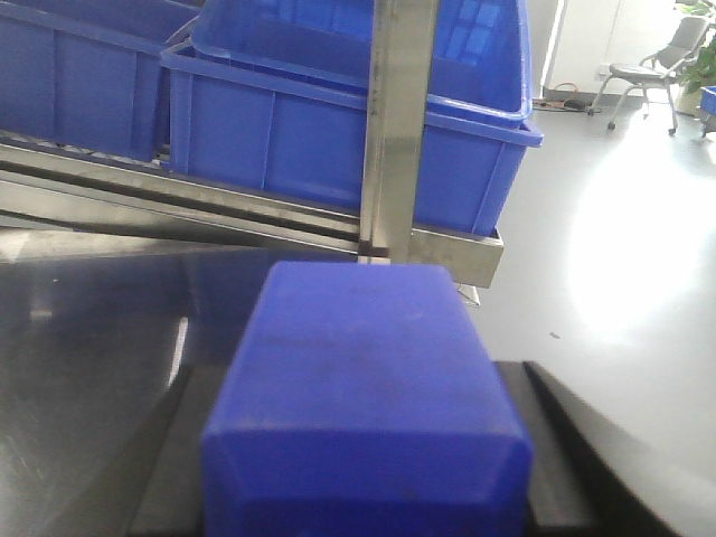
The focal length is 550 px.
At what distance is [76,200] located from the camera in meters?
0.680

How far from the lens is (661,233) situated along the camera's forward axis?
249.5 centimetres

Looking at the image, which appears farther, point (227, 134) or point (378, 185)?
point (227, 134)

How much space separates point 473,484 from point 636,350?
6.214 feet

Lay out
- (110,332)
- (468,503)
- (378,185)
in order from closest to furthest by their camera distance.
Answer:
(468,503), (110,332), (378,185)

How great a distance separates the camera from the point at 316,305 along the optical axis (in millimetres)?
105

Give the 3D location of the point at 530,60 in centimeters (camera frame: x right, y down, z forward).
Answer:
(23.2, -25.3, 74.7)

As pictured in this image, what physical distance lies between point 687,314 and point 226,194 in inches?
71.10

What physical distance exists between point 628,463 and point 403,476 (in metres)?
0.032

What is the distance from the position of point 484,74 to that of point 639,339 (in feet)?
4.107

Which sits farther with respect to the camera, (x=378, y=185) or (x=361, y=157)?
(x=361, y=157)

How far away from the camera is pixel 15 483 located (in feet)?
1.191

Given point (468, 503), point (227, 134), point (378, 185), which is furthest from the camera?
point (227, 134)

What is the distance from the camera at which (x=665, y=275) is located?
2163 millimetres

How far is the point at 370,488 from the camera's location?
0.071 meters

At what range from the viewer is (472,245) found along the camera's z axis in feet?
2.388

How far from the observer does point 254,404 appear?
76 mm

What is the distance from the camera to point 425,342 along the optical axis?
0.093 m

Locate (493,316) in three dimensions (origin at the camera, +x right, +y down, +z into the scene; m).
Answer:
(0.461, 0.226, 1.875)

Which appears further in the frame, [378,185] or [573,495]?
[378,185]

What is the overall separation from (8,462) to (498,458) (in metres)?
0.416

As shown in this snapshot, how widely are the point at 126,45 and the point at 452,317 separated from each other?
2.373 feet

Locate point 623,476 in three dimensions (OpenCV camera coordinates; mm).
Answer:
(35, 30, 73)
